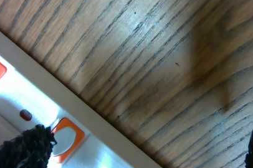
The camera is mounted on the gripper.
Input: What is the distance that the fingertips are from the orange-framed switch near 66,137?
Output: around 1.9 in
